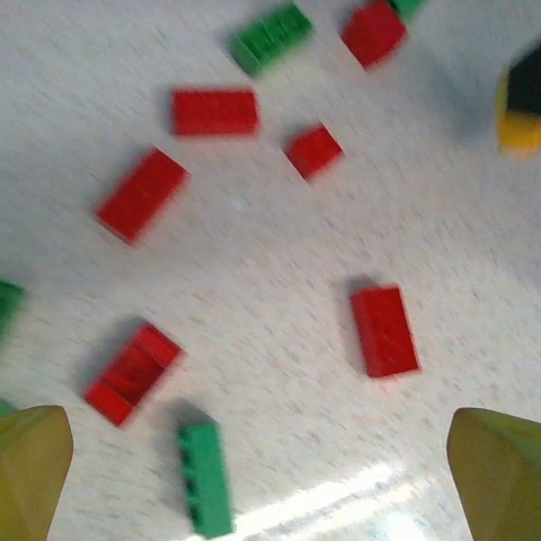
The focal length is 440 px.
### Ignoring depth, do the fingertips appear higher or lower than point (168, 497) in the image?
Higher

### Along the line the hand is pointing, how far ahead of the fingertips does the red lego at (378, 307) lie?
20.0 cm

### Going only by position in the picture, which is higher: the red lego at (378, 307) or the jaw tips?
The red lego at (378, 307)

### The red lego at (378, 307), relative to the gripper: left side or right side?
Right

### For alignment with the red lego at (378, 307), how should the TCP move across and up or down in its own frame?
Right: 8.5 cm, down: 9.3 cm

